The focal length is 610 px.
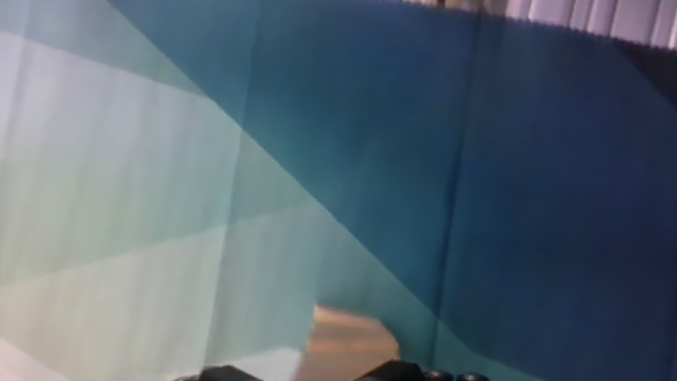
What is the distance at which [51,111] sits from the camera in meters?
0.57

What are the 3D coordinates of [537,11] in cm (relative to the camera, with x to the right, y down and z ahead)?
(19.0, -17.1, 59.3)

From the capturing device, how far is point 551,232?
579 mm

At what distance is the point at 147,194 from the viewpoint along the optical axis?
0.57 metres

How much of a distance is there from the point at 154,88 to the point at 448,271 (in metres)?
0.33

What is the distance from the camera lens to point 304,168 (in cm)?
57.4

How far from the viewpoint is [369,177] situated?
0.58 meters

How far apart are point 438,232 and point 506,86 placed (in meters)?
0.15

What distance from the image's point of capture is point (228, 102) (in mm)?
575

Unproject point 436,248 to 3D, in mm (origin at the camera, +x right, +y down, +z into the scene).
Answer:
(92, 55, 574)

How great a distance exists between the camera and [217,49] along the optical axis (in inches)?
22.77

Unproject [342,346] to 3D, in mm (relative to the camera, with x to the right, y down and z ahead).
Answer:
(3, 111, 431)

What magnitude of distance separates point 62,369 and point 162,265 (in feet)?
0.43

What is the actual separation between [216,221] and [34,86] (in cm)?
21.3

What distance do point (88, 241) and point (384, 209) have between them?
27.9 centimetres

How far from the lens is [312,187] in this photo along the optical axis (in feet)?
1.88

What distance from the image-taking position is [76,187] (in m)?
0.56

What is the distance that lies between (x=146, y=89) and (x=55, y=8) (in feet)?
0.38
